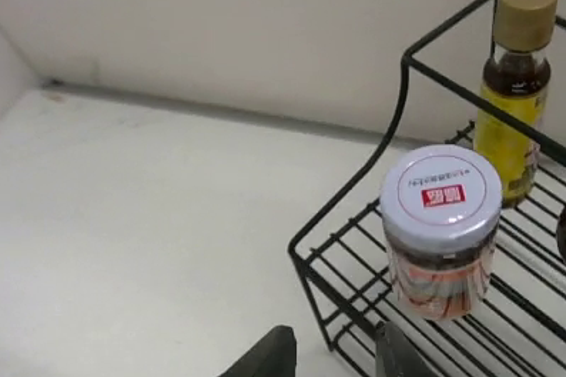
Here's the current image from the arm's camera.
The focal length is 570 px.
Input: Please say distance from gripper finger tip until the white-capped jar seen at (x=438, y=222). (in centimeters) Use a full sentence.
Output: The gap between the jaw tips and the white-capped jar seen at (x=438, y=222) is about 13.9cm.
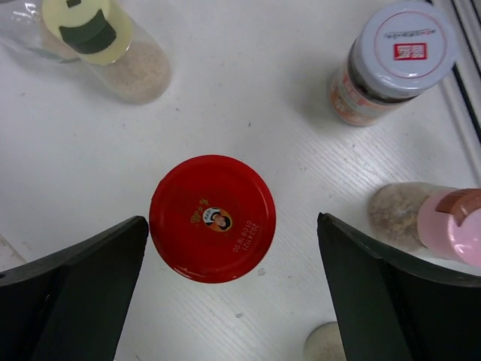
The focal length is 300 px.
Input: Please say distance from gripper finger tip until the red-capped jar seen at (x=213, y=218). (in centimeters) Use a full sentence.
Output: The gap between the jaw tips and the red-capped jar seen at (x=213, y=218) is about 0.9cm.
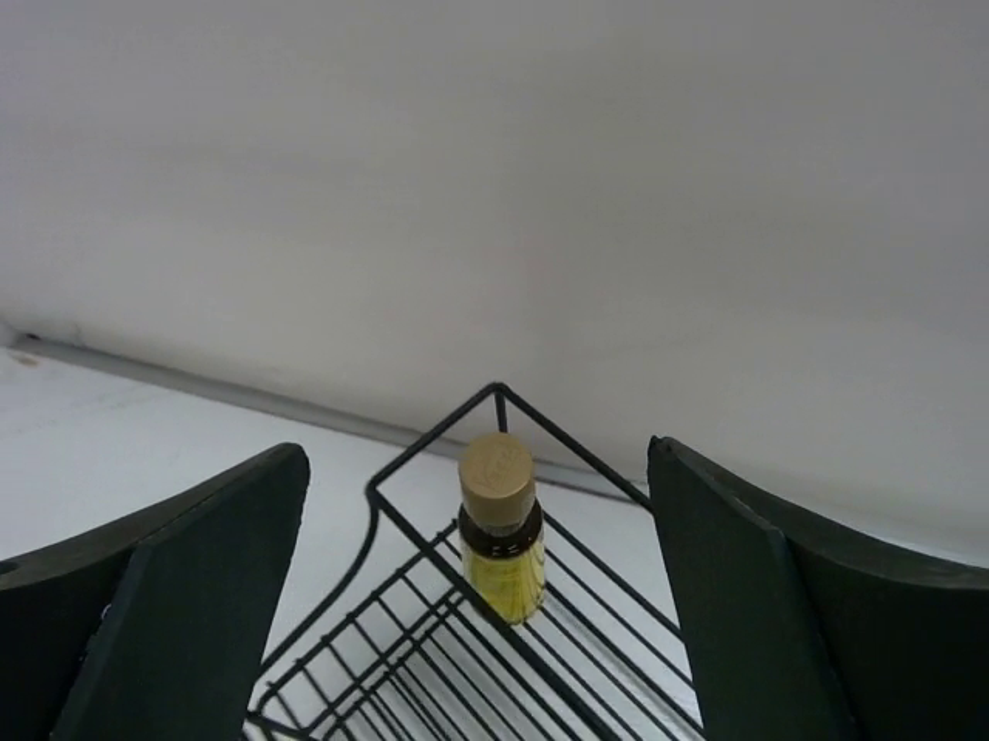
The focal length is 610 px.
Input: Please say distance from gripper finger tip until the brown cap seen at (x=498, y=476). (in centimeters) Use a full sentence.
Output: The gap between the jaw tips and the brown cap seen at (x=498, y=476) is about 7.4cm.
